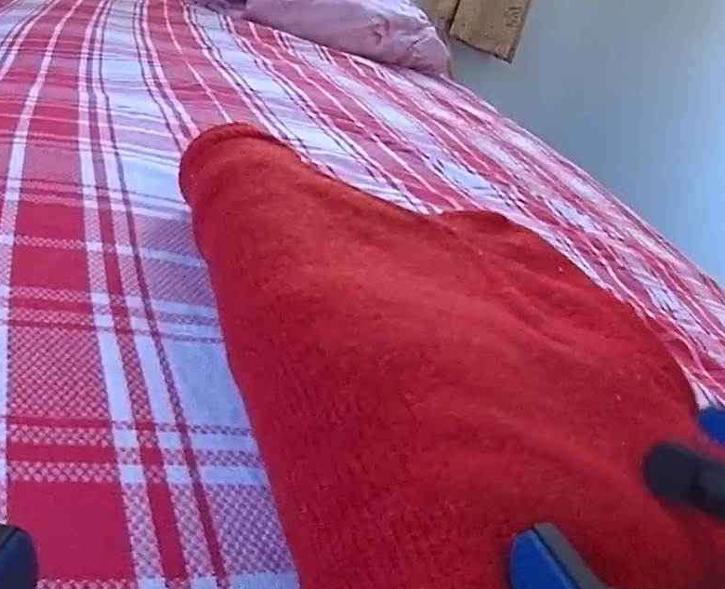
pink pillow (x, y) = <322, 1>
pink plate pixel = not in frame
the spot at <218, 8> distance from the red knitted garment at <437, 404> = 121.2 cm
